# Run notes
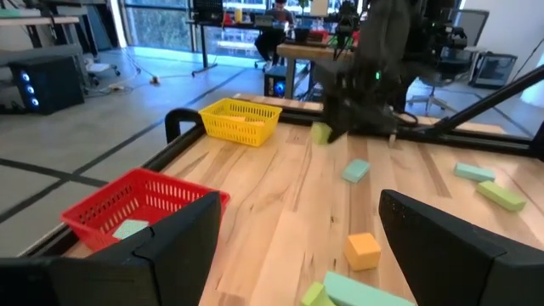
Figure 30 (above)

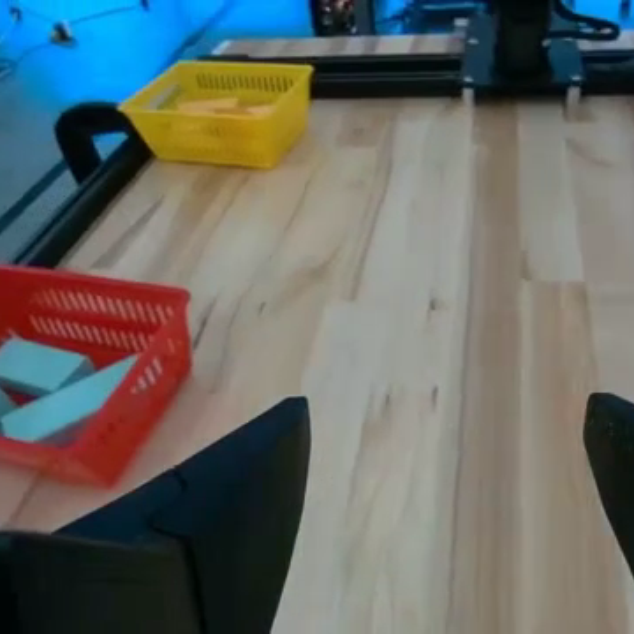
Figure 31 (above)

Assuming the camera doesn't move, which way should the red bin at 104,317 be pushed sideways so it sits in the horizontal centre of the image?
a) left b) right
b) right
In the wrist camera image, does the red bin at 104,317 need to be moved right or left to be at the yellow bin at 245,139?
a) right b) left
a) right
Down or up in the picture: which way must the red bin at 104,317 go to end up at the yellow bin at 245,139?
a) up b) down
a) up
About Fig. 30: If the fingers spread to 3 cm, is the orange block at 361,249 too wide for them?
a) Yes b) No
a) Yes
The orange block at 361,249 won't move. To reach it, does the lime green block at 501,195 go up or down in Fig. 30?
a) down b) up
a) down
